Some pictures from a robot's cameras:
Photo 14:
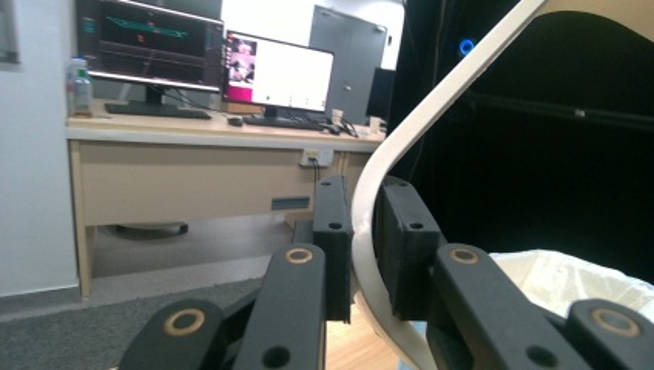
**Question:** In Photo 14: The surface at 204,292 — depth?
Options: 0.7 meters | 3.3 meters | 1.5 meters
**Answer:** 1.5 meters

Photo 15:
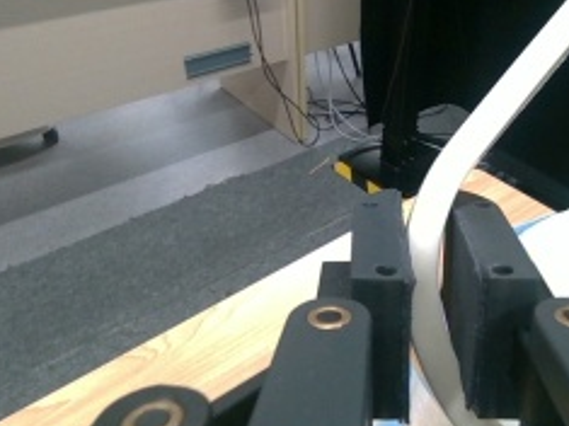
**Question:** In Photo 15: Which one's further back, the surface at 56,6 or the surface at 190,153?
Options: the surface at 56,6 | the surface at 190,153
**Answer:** the surface at 190,153

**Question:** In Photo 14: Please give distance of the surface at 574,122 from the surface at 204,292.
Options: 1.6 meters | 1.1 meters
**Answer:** 1.6 meters

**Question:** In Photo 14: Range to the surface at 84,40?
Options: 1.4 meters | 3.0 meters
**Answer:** 1.4 meters

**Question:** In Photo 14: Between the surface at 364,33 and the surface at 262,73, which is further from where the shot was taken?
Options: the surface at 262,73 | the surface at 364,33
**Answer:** the surface at 364,33

